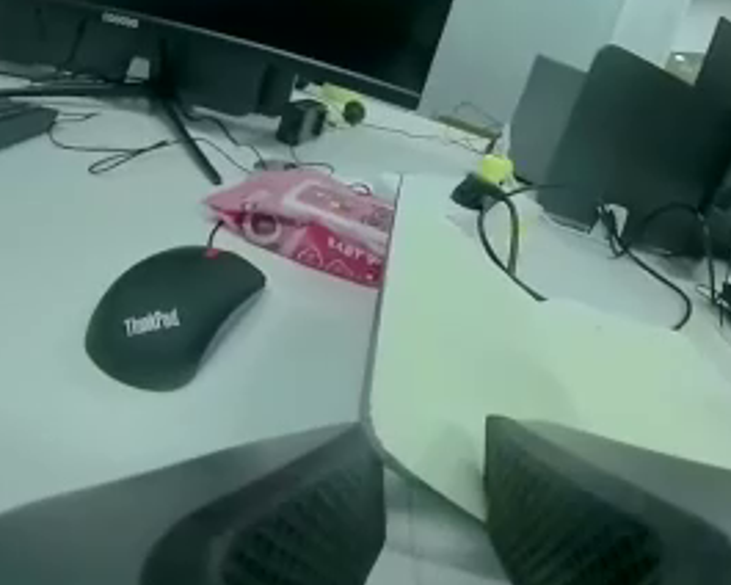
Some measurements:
the depth at the surface at (56, 332)? I need it in m. Tell me briefly.
Looks like 0.180 meters.
As seen in the photo, which lies farther from the camera: the surface at (103, 211) or the surface at (62, 365)? Answer in a sentence.
I'd go with the surface at (103, 211).
Calculate the distance from the surface at (56, 332) to the surface at (332, 136). I need it in m. Tell me briefly.
0.507 meters
If I drew a straight line from the surface at (710, 346) to the surface at (62, 365), how long would it be? I need it in m. Tell me briefly.
~0.509 meters
I need to know which of the surface at (726, 9) and the surface at (332, 136) is farther from the camera. Answer in a sentence.
That's the surface at (726, 9).
Check whether the distance from the camera to the surface at (227, 144) is below 0.21 meters.
No
Checking: how far is the surface at (710, 346) from my camera right now? I need it in m. Tell me briefly.
0.345 meters from the camera.
